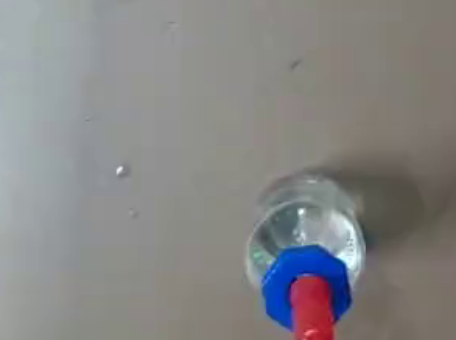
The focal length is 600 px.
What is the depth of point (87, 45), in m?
0.31
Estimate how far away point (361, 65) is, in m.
0.32
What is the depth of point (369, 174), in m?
0.33
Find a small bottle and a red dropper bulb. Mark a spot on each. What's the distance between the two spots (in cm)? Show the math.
Small bottle: pixel (305, 253), depth: about 23.7 cm
Red dropper bulb: pixel (312, 305), depth: about 21.8 cm
Offset across the image: about 1.7 cm
Depth offset = 23.7 - 21.8 = 1.9 cm
Total distance = sqrt(offset across the image^2 + depth offset^2) = sqrt(1.7^2 + 1.9^2) = 2.5 cm
